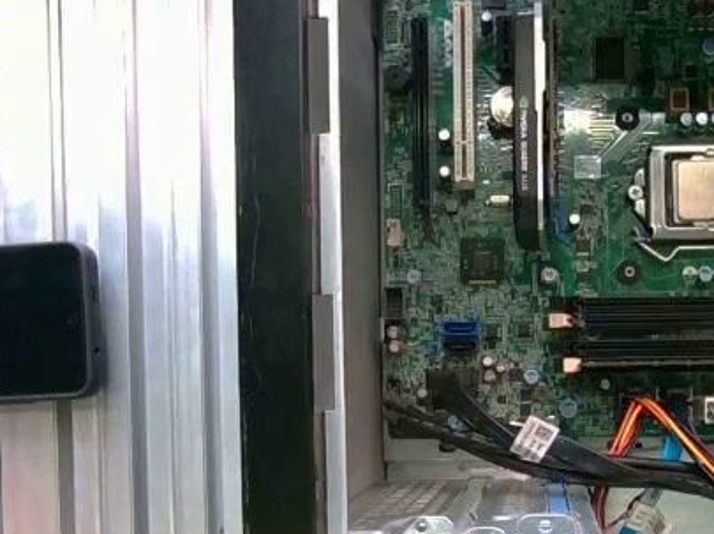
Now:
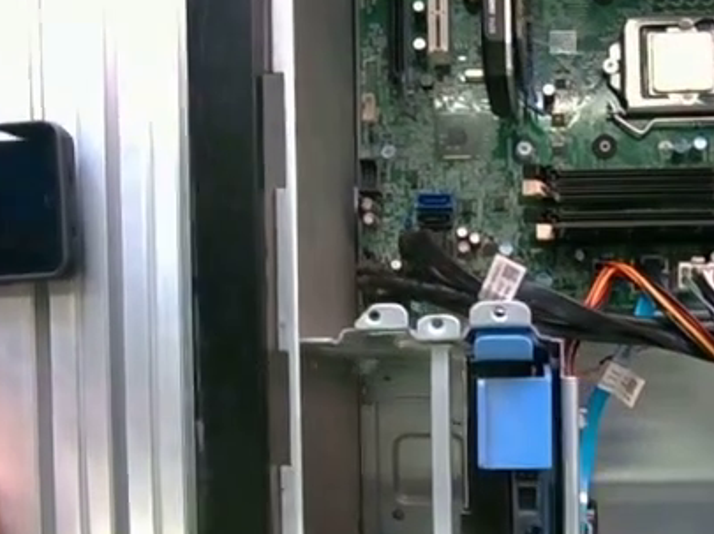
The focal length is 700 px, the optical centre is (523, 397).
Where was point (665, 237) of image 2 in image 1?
[690, 368]
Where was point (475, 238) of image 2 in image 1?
[500, 367]
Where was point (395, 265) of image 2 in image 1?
[421, 393]
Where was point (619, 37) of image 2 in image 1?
[644, 164]
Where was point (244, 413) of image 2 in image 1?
out of view
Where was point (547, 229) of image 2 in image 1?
[574, 364]
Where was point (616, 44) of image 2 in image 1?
[641, 171]
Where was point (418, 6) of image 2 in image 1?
[444, 134]
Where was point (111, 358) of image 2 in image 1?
[134, 473]
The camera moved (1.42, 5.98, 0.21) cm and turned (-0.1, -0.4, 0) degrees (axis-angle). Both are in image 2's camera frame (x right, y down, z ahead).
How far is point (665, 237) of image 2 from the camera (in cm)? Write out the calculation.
Match in image 1: (690, 368)
Lens distortion: small
Without the rotation = (690, 368) rotated by (0.1, 0.4, 0) degrees = (695, 367)
Disparity in y = 367 - 237 = 130 px
Pixels from centre = 367 - 397 = -30 px
Depth = (focal length * move down - pixels from centre * move ahead) / disparity = (700 * 5.98 - (-30) * 0.21) / 130 = (4186 - (-6.3)) / 130 = 4192.3 / 130 = 32.2 cm
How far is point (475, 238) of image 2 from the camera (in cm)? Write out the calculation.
Match in image 1: (500, 367)
Lens distortion: small
Without the rotation = (500, 367) rotated by (0.1, 0.4, 0) degrees = (505, 366)
Disparity in y = 366 - 238 = 128 px
Pixels from centre = 366 - 397 = -31 px
Depth = (focal length * move down - pixels from centre * move ahead) / disparity = (700 * 5.98 - (-31) * 0.21) / 128 = (4186 - (-6.51)) / 128 = 4192.51 / 128 = 32.8 cm
